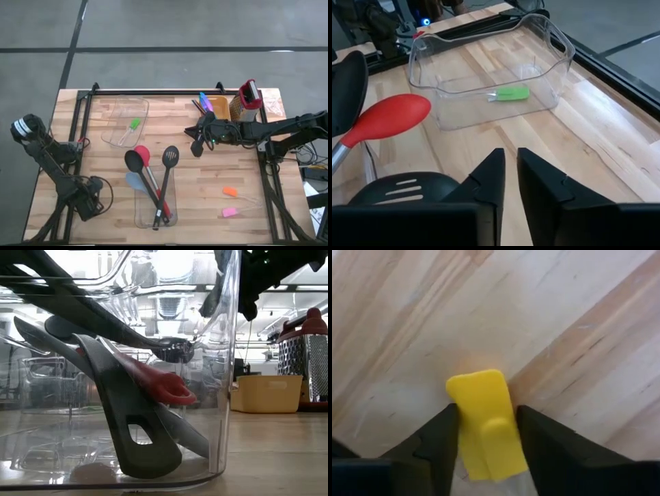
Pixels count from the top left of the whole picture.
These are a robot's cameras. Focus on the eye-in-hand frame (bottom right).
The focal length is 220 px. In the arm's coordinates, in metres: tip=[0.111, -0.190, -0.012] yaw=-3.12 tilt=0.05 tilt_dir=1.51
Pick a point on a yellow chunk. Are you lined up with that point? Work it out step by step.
Yellow chunk: pixel (480, 410)
Where the gripper would land: (488, 413)
Offset right in the picture ≈ -0.005 m
Offset up in the picture ≈ 0.008 m
Picture right, in the arm's axes = (cos(yaw), sin(yaw)) = (cos(-3.12), sin(-3.12)) = (-1.000, -0.022)
Picture up, in the arm's axes = (-sin(yaw), cos(yaw)) = (0.022, -1.000)
Move = offset right × picture right + offset up × picture up = -0.005 × (-1.000, -0.022) + 0.008 × (0.022, -1.000) = (0.005, -0.008) m
Goal = tip + move = (0.111, -0.190) + (0.005, -0.008) = (0.116, -0.198) m
Length of the move = √(0.005² + (-0.008)²) = 0.009 m
Lined up (within 0.02 m)? 0.009 < 0.02, so yes
